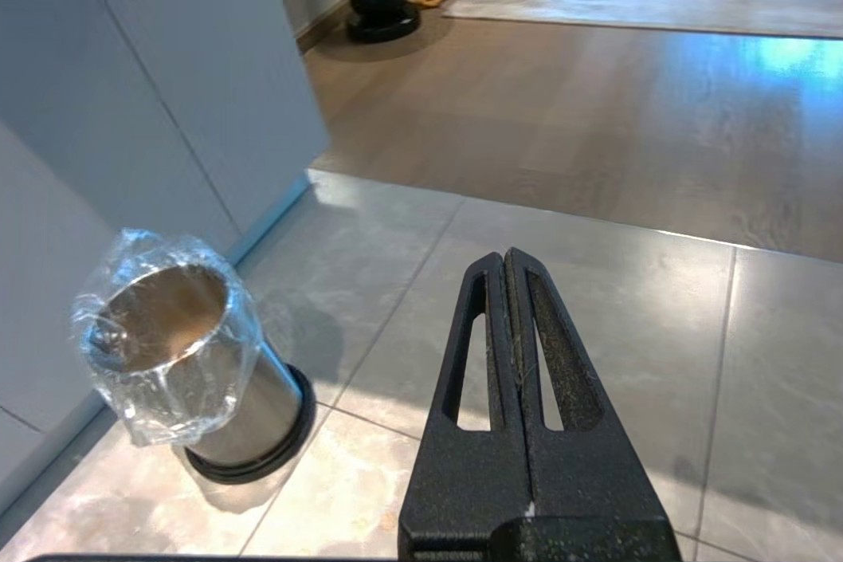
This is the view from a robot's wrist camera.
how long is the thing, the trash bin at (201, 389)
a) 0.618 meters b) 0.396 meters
b
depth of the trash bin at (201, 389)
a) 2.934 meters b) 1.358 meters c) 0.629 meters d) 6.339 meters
c
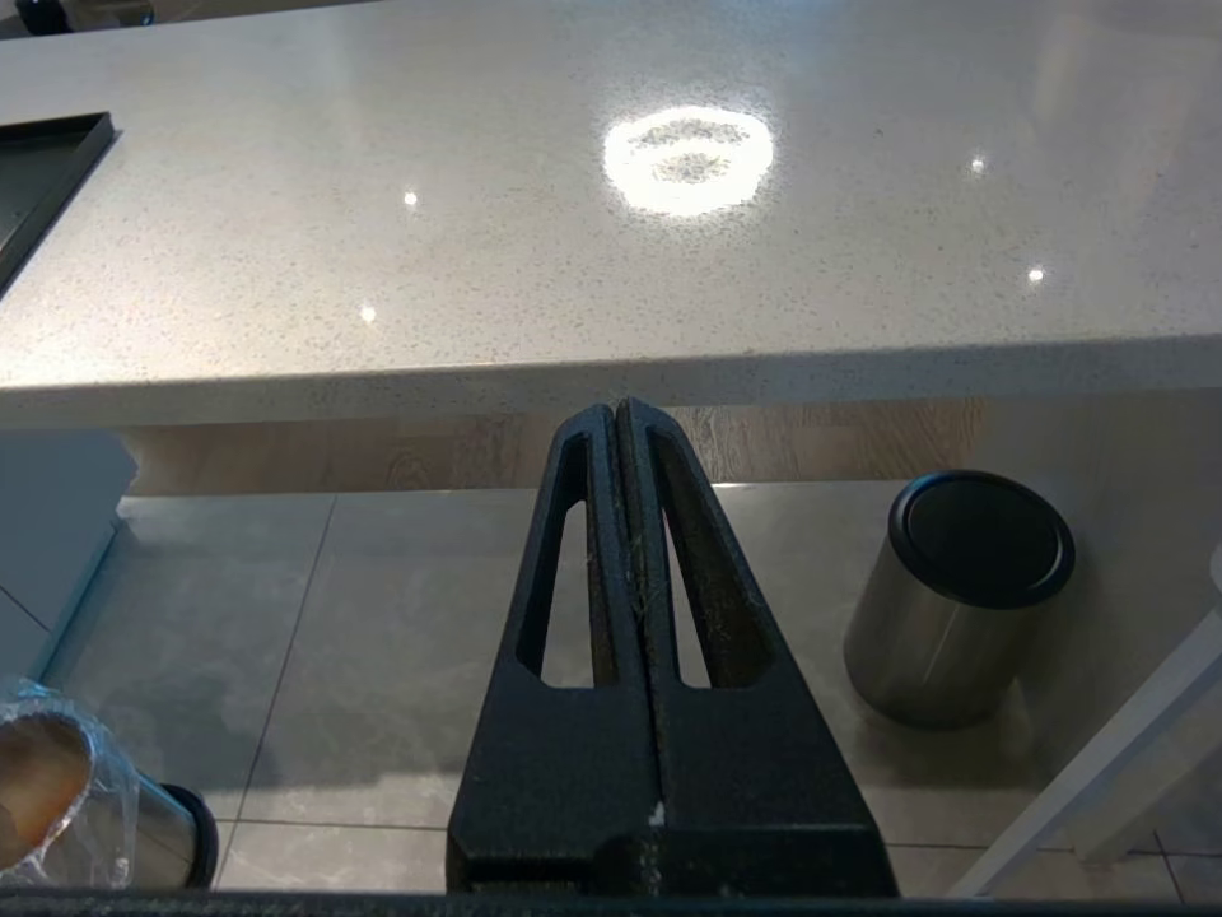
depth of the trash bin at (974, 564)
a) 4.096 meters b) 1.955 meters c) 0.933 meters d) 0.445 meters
c
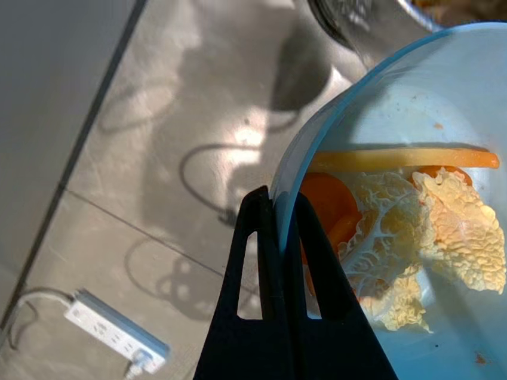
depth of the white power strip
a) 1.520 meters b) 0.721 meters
b
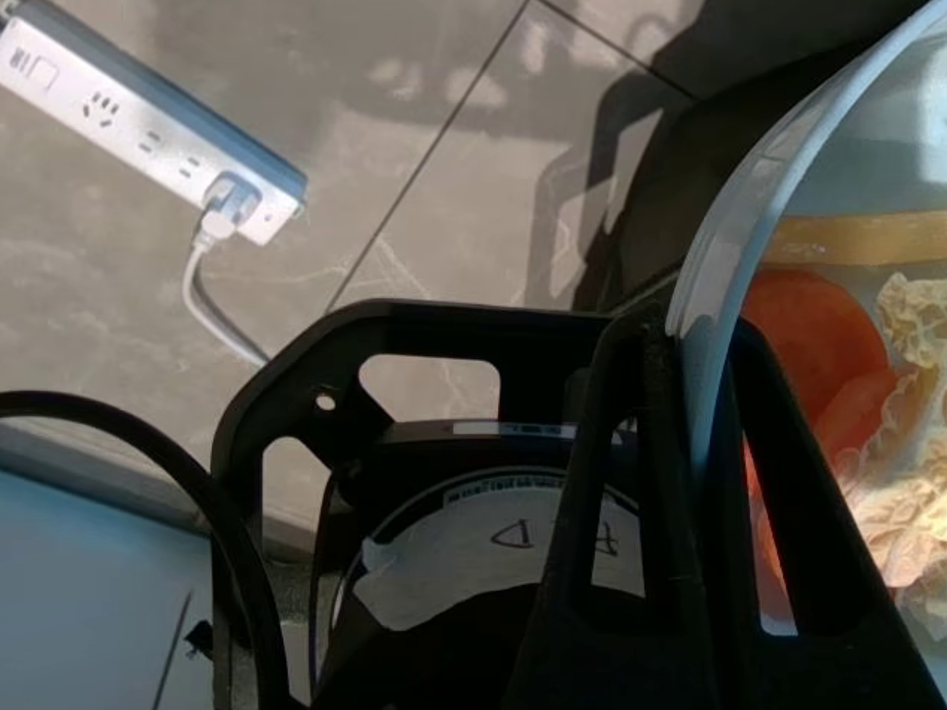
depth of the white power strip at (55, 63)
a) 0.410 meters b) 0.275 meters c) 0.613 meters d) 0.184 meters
c
